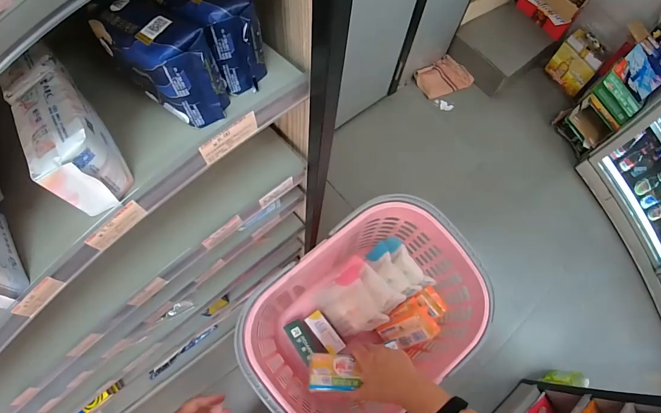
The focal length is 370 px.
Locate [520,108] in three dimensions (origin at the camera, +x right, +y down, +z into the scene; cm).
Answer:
(91.7, -49.5, 155.8)

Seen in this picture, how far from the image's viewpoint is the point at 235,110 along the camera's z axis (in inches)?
12.05

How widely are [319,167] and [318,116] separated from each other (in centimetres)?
11.3

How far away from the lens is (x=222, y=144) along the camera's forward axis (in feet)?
0.986

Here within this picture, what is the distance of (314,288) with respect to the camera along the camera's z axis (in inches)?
30.05

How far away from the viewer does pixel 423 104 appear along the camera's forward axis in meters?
1.551

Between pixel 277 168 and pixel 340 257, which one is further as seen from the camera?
pixel 340 257

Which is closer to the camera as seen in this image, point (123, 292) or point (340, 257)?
point (123, 292)

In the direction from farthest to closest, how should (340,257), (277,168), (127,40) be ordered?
(340,257)
(277,168)
(127,40)

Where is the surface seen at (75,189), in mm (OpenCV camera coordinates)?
(-182, -19, 220)

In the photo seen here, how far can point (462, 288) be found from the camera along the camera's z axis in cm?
62.5

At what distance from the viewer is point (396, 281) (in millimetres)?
728

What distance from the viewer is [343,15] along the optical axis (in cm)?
23.5

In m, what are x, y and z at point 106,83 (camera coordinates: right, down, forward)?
(-0.240, -0.147, 0.338)

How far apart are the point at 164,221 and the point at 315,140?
19.6 centimetres

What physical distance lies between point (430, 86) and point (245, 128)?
4.779ft

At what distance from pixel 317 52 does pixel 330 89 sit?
0.143 ft

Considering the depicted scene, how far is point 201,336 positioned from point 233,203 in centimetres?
74.7

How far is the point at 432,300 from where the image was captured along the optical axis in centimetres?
71.5

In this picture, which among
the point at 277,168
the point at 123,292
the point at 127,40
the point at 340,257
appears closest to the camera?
the point at 127,40

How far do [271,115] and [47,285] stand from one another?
0.826 feet

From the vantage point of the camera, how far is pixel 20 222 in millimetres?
266
